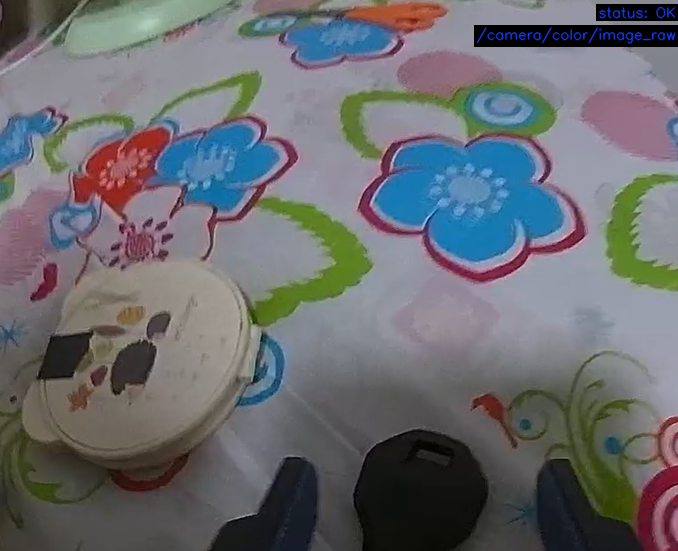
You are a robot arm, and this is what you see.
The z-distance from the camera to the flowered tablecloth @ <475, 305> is 16 cm.
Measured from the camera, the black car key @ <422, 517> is 12 cm away.
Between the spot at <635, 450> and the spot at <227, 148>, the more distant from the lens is the spot at <227, 148>.
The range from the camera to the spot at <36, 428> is 14 cm.
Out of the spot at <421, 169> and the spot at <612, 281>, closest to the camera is the spot at <612, 281>.
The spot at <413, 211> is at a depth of 19 cm.
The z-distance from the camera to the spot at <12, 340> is 18 cm.
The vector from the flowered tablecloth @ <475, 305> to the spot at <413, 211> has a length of 5 cm.
